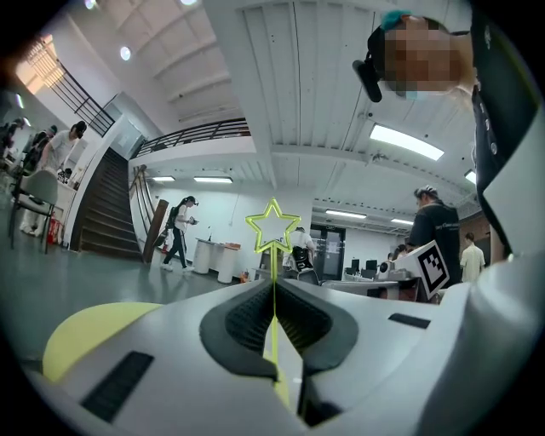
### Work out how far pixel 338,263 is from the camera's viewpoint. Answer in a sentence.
The distance between the lens and pixel 338,263 is 4.28 meters.

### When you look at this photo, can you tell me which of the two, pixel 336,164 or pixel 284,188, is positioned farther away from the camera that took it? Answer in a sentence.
From the camera's viewpoint, the farther of pixel 336,164 and pixel 284,188 is pixel 284,188.

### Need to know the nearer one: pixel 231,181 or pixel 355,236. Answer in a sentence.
Depth-wise, of pixel 231,181 and pixel 355,236, the nearer is pixel 231,181.

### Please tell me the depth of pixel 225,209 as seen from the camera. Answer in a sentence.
Judging by eye, pixel 225,209 is 3.22 meters from the camera.

